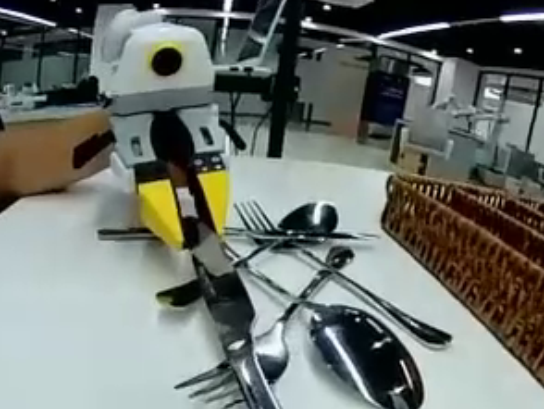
What distance is the surface at x=446, y=43 from the camera at? No need to be exact. Answer in a sentence.
From the look of it, the surface at x=446, y=43 is 5531 mm from the camera.
The surface at x=293, y=313 or the surface at x=237, y=21: which one is farther away from the camera? Answer in a sentence.
Comparing the surface at x=293, y=313 with the surface at x=237, y=21, the object at greater depth is the surface at x=237, y=21.
what is distance between the surface at x=78, y=361 and the surface at x=21, y=165
No need to be exact. Answer in a sentence.
The distance from the surface at x=78, y=361 to the surface at x=21, y=165 is 312 mm.
the surface at x=78, y=361 further from lens than the surface at x=21, y=165
Answer yes or no.
no
I need to know: is the surface at x=52, y=26 over 10000 mm from the camera? Answer yes or no.
no
Say the depth of the surface at x=198, y=58. No need to be exact. Tell me briefly.
The depth of the surface at x=198, y=58 is 260 mm.
Please estimate how far the surface at x=446, y=43 lies from the surface at x=237, y=21. No need to be exact. Answer in a sentence.
The distance of the surface at x=446, y=43 from the surface at x=237, y=21 is about 3319 mm.
